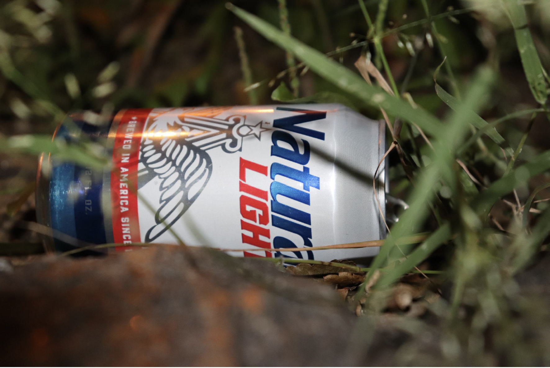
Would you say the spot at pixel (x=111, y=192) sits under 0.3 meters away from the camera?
yes
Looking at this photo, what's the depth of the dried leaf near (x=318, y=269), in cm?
18.3 centimeters
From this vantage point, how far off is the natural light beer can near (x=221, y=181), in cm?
18.6 centimeters
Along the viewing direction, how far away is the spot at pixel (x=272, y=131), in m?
0.193 meters
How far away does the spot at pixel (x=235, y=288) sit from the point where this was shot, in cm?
14.0 centimeters
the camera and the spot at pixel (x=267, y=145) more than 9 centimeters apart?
yes
